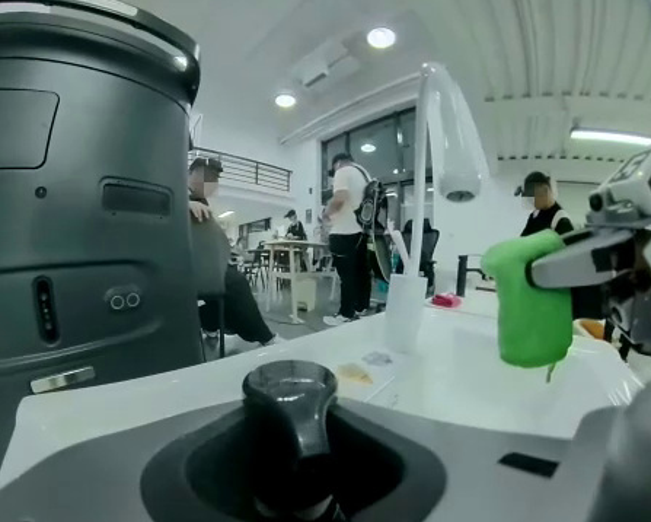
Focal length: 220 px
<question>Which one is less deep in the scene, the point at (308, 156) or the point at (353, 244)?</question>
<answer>The point at (353, 244) is nearer.</answer>
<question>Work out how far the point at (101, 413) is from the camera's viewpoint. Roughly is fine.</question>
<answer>Depth: 8cm.</answer>
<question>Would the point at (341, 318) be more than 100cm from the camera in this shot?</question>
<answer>Yep.</answer>
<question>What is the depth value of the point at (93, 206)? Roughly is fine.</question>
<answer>I'd say 20cm.</answer>
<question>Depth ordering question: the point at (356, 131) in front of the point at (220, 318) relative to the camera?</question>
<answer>Nope.</answer>
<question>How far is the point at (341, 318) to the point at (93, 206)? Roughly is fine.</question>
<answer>186cm</answer>
